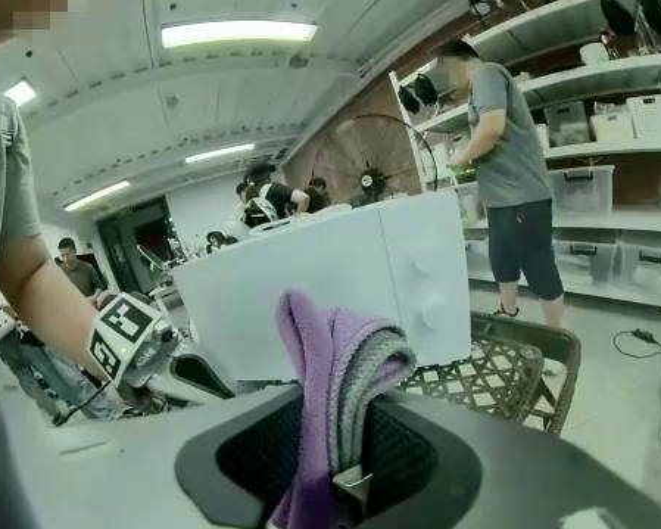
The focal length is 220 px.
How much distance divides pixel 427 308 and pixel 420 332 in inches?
1.47

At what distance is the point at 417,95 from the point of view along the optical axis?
4.470 ft

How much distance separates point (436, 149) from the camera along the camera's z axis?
1483 mm

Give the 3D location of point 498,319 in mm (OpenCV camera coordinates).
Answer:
(304, 96, 337)

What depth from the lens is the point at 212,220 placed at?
4.694 meters

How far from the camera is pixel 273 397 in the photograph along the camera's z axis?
0.080 meters

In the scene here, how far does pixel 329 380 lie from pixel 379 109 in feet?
10.207

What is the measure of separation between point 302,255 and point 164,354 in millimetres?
222

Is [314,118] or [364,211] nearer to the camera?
[364,211]

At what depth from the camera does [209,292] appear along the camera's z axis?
1.085 feet

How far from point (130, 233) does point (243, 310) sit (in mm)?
5615

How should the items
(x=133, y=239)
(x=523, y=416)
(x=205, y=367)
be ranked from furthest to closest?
(x=133, y=239) → (x=205, y=367) → (x=523, y=416)

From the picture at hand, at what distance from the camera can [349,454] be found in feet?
0.238

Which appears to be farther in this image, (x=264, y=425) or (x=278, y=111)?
(x=278, y=111)

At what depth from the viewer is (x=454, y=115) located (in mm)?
1269

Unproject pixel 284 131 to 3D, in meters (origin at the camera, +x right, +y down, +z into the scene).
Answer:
(-0.855, -2.485, 3.811)

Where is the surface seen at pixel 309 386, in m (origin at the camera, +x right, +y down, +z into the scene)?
(-0.009, 0.050, 0.084)

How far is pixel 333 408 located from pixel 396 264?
0.205 metres

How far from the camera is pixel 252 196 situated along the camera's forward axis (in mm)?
1591

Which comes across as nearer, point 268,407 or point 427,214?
point 268,407

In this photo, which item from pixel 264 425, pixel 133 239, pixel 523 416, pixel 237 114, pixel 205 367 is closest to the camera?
pixel 264 425

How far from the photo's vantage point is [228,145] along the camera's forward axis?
3413 millimetres

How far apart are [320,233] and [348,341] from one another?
0.193m
